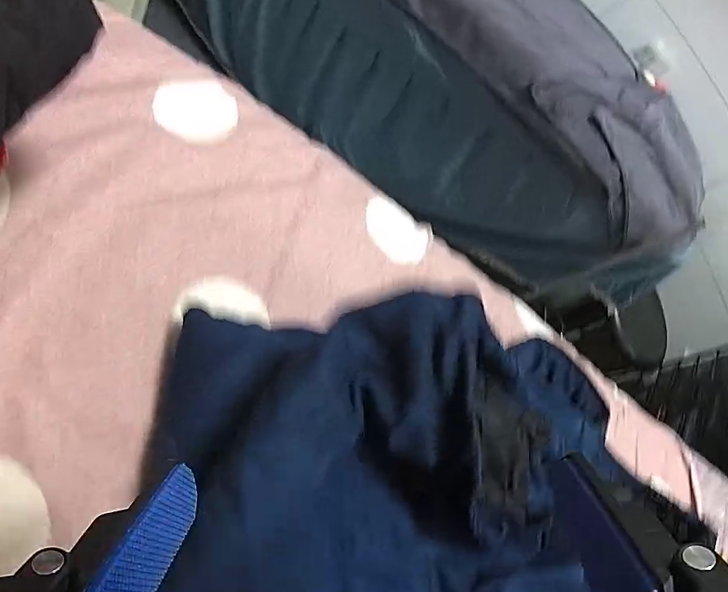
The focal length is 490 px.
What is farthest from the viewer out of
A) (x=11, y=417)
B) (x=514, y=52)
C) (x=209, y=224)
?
(x=514, y=52)

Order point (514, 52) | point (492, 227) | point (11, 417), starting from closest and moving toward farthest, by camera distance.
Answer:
point (11, 417)
point (514, 52)
point (492, 227)

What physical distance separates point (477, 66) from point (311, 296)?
2.001 ft

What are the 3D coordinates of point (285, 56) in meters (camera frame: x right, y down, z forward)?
(-0.188, -0.571, 1.050)

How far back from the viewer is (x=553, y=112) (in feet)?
2.314

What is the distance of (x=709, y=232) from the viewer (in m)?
1.179

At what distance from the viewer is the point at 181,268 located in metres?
0.303

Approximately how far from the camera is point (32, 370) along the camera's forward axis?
9.06 inches

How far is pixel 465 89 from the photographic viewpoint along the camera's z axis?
79.8 centimetres

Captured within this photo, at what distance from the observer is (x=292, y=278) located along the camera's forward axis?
34.6 cm

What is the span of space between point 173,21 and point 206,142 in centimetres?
112.5

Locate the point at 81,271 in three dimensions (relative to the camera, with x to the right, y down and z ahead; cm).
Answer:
(-17.5, -1.7, 26.6)

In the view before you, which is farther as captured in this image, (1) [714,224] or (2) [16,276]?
(1) [714,224]

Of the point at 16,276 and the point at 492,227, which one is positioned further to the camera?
the point at 492,227

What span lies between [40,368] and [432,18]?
0.814 meters

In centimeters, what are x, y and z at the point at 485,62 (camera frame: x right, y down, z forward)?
(20.3, -39.7, 74.1)

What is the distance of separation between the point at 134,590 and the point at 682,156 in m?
1.031

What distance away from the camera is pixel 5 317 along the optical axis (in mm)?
230

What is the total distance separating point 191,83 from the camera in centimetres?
37.4

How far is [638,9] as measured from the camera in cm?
102.8

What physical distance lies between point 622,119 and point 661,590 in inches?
33.32

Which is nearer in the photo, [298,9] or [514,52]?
[514,52]

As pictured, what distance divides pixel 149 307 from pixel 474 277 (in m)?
0.304
